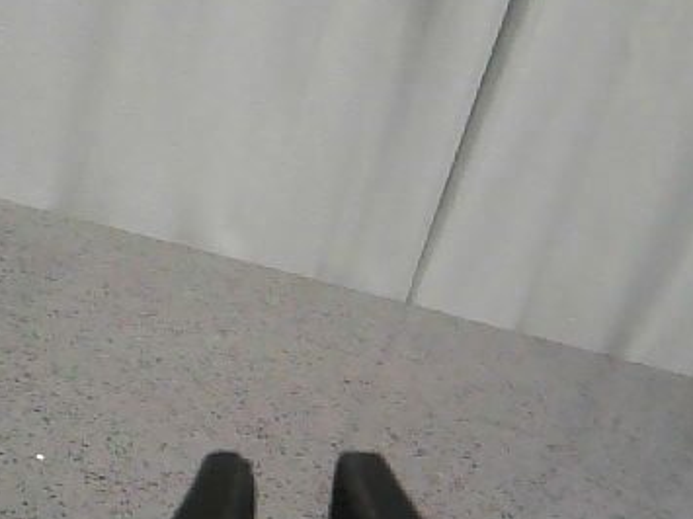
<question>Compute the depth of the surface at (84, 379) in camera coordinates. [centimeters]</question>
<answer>43.3</answer>
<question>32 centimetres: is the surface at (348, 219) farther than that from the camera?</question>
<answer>Yes</answer>
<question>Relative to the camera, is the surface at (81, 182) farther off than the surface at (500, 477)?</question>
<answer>Yes</answer>
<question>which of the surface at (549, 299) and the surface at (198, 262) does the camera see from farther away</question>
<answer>surface at (549, 299)</answer>
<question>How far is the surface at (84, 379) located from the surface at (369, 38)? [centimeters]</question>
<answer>31.5</answer>
